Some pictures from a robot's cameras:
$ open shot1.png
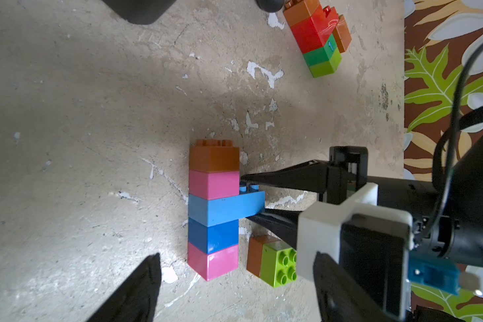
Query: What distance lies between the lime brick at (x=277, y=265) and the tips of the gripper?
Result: 13.6 cm from the fingertips.
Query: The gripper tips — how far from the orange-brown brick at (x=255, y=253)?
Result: 15.0 cm, roughly.
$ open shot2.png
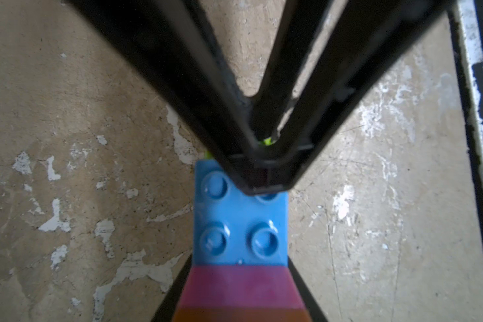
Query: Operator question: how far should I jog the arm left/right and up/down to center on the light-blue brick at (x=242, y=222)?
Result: Approximately 0.0 cm to the right and 3.2 cm up.
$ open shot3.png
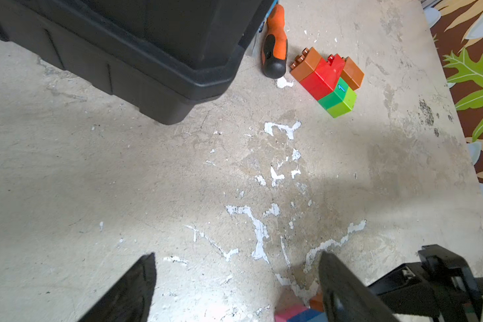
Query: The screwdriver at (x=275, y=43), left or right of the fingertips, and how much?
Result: For the screwdriver at (x=275, y=43): 4.4 cm to the right.
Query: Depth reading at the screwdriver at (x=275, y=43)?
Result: Roughly 27.9 cm from the viewpoint.
